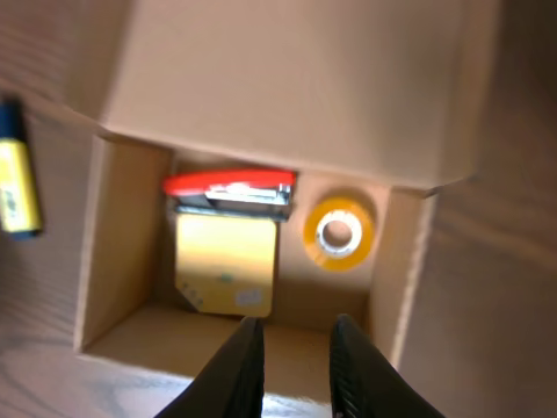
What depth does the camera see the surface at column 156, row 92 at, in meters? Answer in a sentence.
Measured from the camera, the surface at column 156, row 92 is 0.22 m away.
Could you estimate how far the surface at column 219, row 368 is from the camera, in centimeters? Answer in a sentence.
The range from the camera to the surface at column 219, row 368 is 7 cm.
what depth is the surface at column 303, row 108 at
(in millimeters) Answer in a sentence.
The depth of the surface at column 303, row 108 is 211 mm.
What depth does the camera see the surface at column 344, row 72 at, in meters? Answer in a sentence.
The z-distance from the camera to the surface at column 344, row 72 is 0.21 m.
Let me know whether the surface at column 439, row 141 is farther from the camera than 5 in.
yes
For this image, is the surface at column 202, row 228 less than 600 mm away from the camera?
yes
